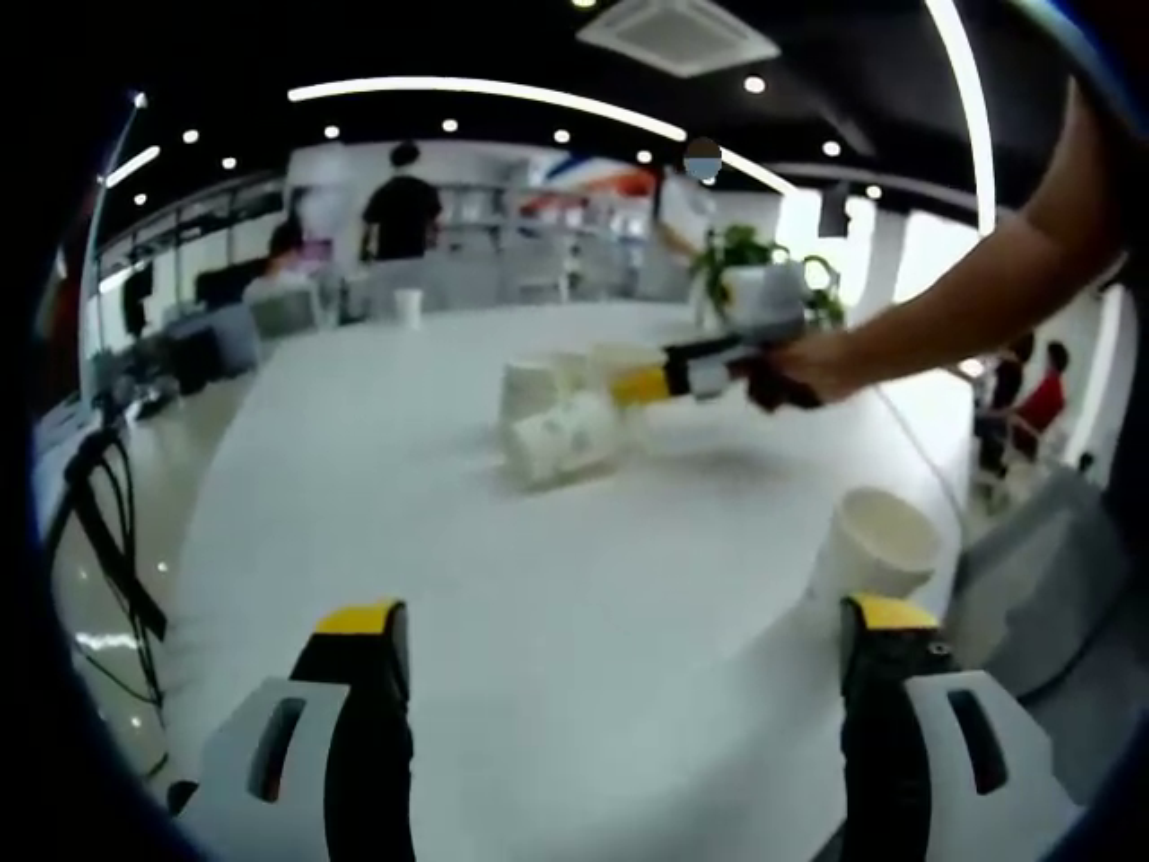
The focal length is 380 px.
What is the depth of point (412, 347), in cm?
65.9
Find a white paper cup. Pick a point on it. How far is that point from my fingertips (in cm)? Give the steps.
Where the fingertips would meet: pixel (606, 589), depth: about 12.4 cm
White paper cup: pixel (571, 439), depth: about 31.6 cm
Ahead = object depth - fingertip depth = 31.6 - 12.4 = 19.2 cm
Right of the fingertips: about -3.2 cm
Down from the fingertips: about -5.2 cm
Total distance = sqrt(ahead^2 + right^2 + down^2) = sqrt(19.2^2 + (-3.2)^2 + (-5.2)^2) = 20.1 cm
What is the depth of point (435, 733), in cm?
13.2
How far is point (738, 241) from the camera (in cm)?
75.6
